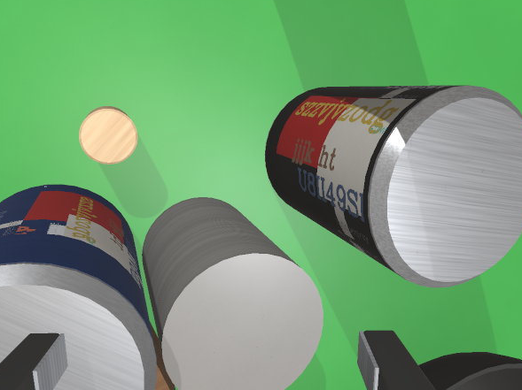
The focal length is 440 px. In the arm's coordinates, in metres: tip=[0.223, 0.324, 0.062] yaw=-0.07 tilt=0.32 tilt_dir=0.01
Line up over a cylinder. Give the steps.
Cylinder: pixel (228, 301)
Spot straight below the gripper: (156, 213)
Error right in the picture ≈ 0.015 m
Error up in the picture ≈ -0.010 m
Picture right, in the arm's axes = (cos(yaw), sin(yaw)) = (cos(-0.07), sin(-0.07)) = (0.998, -0.070)
Picture up, in the arm's axes = (-sin(yaw), cos(yaw)) = (0.070, 0.998)
Move = error right × picture right + error up × picture up = 0.015 × (0.998, -0.070) + (-0.010) × (0.070, 0.998) = (0.014, -0.011) m
New position = tip + move = (0.223, 0.324) + (0.014, -0.011) = (0.237, 0.313) m
Distance to move = √(0.014² + (-0.011)²) = 0.018 m
Lined up to begin with (within 0.02 m)? 0.018 < 0.02, so yes
